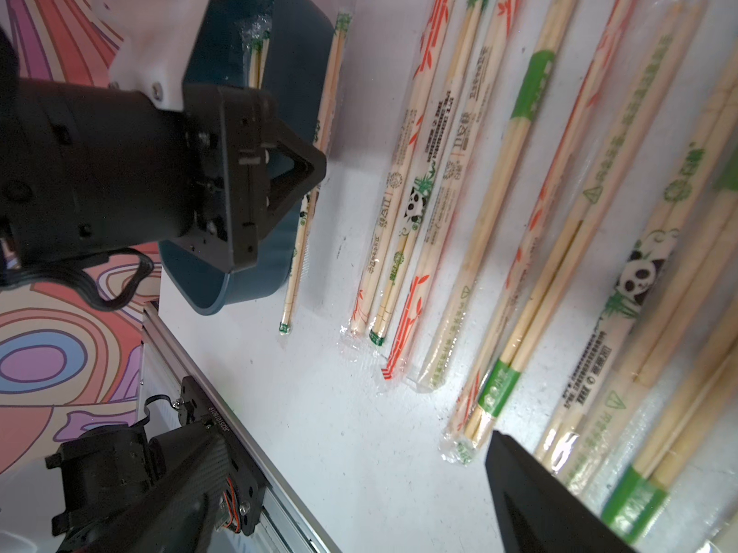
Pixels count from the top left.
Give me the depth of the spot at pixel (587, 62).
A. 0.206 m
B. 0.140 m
B
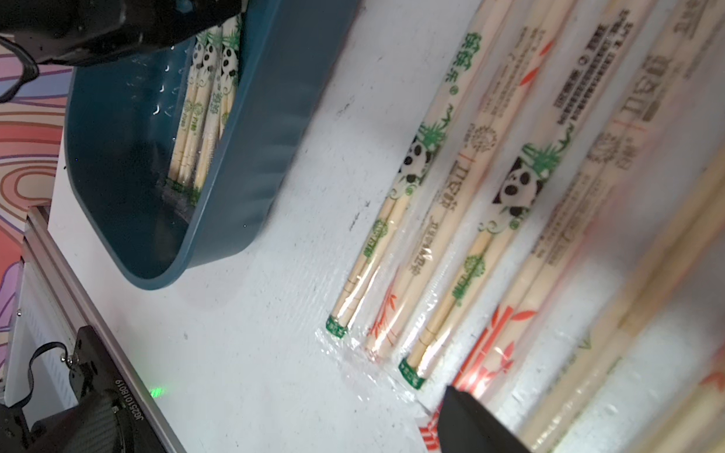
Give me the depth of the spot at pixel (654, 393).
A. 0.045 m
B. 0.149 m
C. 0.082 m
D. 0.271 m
B
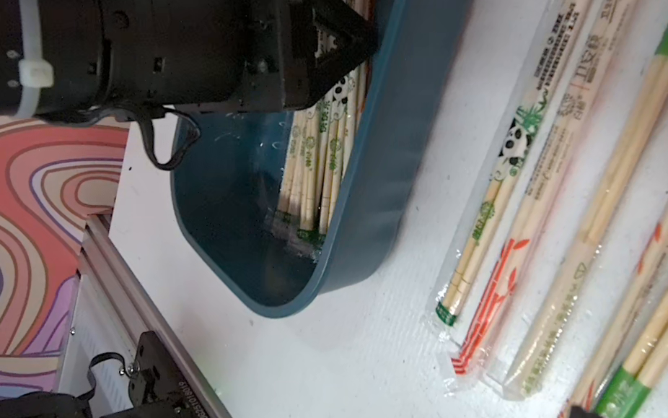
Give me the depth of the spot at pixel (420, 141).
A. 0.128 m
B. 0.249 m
B
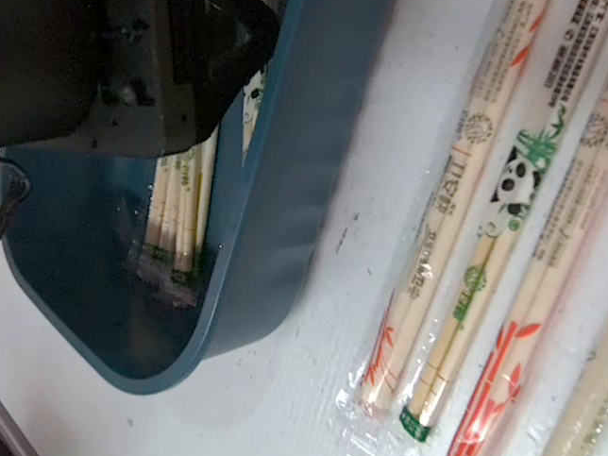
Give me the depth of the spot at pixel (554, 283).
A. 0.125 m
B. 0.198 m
B
